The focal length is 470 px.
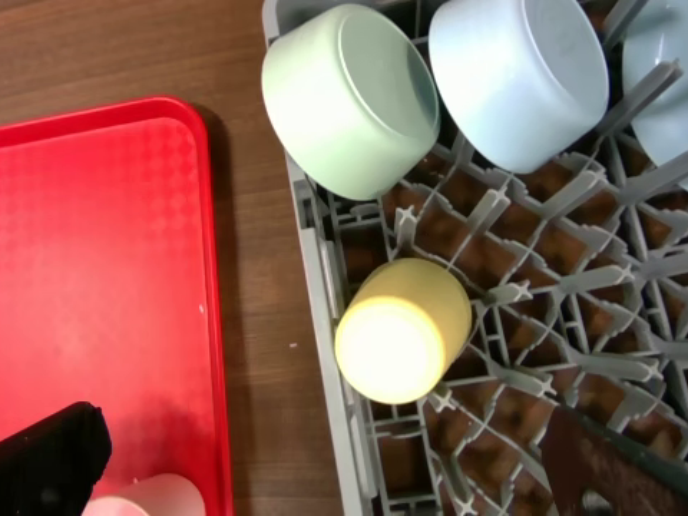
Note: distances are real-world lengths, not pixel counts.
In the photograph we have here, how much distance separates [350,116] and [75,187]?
11.08 inches

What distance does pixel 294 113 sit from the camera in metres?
0.252

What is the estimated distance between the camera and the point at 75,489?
3.25 inches

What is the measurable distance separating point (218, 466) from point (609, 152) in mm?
362

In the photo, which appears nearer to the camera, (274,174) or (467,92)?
(467,92)

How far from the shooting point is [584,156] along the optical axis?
0.318 metres

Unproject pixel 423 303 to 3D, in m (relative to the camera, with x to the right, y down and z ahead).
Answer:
(0.040, 0.023, 0.239)

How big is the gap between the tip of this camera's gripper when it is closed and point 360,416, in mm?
187

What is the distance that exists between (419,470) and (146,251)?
0.269 m

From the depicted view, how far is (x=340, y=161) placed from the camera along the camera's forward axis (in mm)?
258

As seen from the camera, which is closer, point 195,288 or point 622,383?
point 622,383

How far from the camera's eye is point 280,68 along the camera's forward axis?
0.843ft

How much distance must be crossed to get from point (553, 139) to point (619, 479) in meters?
0.227

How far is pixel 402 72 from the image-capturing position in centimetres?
27.6

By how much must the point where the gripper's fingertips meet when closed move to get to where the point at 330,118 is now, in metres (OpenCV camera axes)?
(-0.002, -0.109, 0.153)

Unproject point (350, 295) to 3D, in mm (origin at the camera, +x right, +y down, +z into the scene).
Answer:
(4, 27, 333)

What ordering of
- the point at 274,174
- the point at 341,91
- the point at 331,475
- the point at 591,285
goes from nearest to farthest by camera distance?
the point at 341,91 < the point at 591,285 < the point at 331,475 < the point at 274,174

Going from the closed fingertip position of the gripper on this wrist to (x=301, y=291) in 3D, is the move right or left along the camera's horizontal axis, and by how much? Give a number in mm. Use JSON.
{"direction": "left", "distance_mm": 28}

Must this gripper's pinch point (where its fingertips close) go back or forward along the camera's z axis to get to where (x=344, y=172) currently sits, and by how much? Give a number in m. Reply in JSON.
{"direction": "forward", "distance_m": 0.168}

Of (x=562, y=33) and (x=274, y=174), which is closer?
(x=562, y=33)

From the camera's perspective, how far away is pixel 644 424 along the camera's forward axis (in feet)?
1.040

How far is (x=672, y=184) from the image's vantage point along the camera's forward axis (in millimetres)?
281

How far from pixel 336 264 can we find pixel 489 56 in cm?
14.6

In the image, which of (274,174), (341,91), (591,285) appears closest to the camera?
(341,91)

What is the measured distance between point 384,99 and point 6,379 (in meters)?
0.379

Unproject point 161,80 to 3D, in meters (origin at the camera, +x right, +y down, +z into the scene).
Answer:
(-0.162, -0.157, 0.403)

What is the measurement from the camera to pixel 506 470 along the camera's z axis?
0.320 metres
